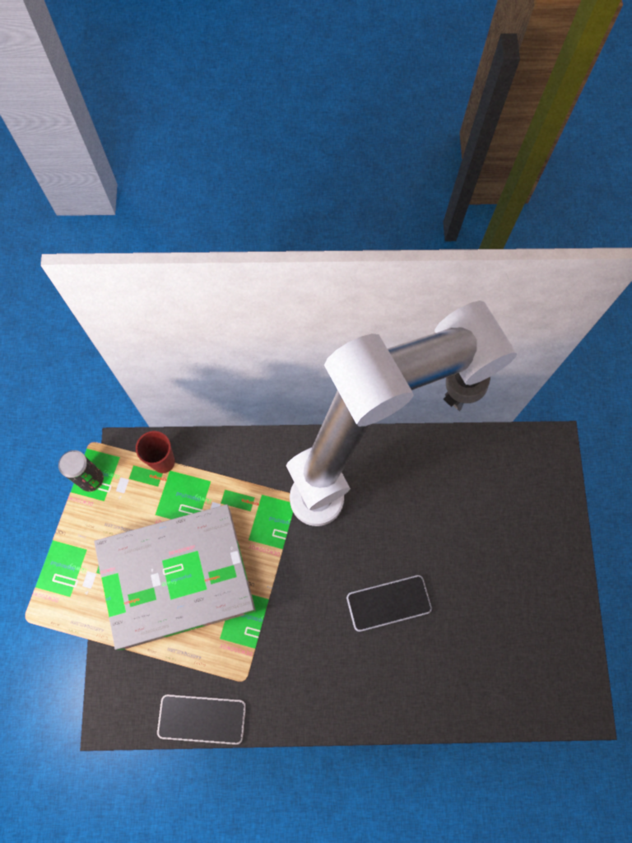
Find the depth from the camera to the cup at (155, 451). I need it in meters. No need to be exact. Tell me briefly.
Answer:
The camera is 1.6 m from the cup at (155, 451).
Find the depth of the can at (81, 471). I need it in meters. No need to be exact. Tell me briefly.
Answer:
The camera is 1.4 m from the can at (81, 471).
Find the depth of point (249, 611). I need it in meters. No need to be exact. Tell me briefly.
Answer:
The camera is 1.4 m from point (249, 611).
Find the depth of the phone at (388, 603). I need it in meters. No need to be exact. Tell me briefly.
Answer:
The camera is 1.5 m from the phone at (388, 603).
